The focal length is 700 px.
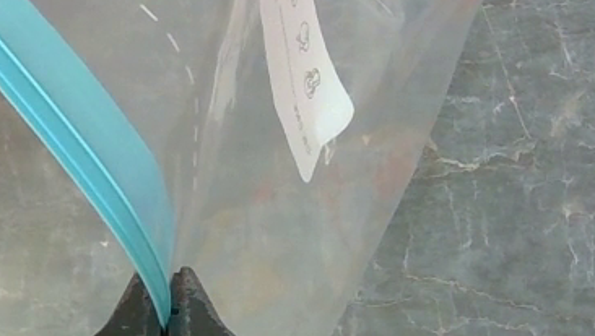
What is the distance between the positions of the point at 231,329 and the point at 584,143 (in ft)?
0.624

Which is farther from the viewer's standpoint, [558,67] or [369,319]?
[558,67]

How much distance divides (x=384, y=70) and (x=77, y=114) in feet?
0.889

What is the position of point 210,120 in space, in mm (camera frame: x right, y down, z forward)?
(-43, -23, 339)

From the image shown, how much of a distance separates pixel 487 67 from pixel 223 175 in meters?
0.137

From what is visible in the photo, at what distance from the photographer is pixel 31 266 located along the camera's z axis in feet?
1.028

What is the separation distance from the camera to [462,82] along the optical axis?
1.176 ft

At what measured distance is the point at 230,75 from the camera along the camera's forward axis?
34.5 cm

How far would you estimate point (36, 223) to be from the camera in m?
0.316

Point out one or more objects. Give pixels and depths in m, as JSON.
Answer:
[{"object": "bag", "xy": [332, 5], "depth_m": 0.357}]

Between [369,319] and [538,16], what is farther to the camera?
[538,16]

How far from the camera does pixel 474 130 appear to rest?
1.167 ft

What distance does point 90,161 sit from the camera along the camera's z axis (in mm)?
98

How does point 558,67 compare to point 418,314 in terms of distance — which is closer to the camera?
point 418,314

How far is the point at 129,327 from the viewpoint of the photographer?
10.4 centimetres

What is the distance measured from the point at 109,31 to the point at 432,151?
0.546 ft

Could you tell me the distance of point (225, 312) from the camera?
1.069ft

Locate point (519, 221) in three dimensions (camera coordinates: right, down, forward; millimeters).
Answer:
(102, 26, 353)
